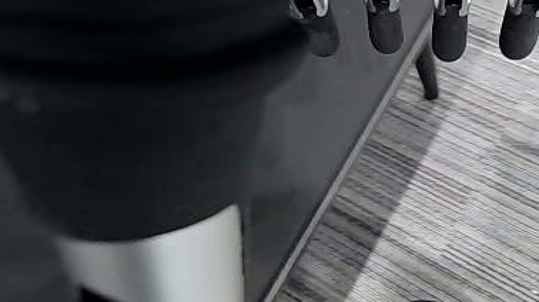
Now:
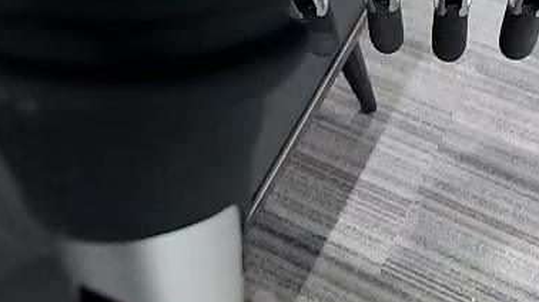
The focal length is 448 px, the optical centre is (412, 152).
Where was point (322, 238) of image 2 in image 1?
[384, 220]
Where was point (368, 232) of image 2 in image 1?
[429, 217]
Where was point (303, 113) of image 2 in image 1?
[379, 99]
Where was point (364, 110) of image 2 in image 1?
[427, 96]
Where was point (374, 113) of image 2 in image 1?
[436, 99]
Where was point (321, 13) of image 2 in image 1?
on the gripper
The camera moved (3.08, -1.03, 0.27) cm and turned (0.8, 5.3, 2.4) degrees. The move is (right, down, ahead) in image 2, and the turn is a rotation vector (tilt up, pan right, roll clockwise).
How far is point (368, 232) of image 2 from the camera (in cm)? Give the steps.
Match in image 1: (429, 217)
Lens distortion: small
With the camera's turn undone = (429, 217) rotated by (-0.8, -5.3, -2.4) degrees = (390, 224)
Parallax in x = 390 - 368 = 22 px
Pixels from centre = 390 - 412 = -22 px
Depth = (focal length · move right - pixels from centre · move ahead) / parallax = (448 · 3.08 - (-22) · 0.27) / 22 = (1379.84 - (-5.94)) / 22 = 1385.78 / 22 = 63.0 cm
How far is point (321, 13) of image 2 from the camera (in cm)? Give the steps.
Match in image 1: it moves with the camera, so can't triangulate
Depth by eye ≈ 15.2 cm
